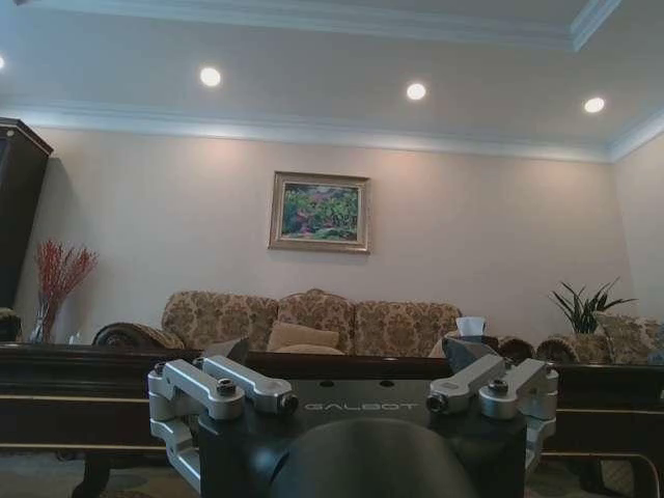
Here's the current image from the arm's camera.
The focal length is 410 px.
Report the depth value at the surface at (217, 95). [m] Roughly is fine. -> around 3.23m
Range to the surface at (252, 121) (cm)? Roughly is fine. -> around 348cm
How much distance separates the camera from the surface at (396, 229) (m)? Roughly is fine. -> around 3.30m
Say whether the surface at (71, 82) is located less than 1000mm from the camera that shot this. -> no
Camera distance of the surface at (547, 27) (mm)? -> around 2632mm
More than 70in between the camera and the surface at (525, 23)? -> yes
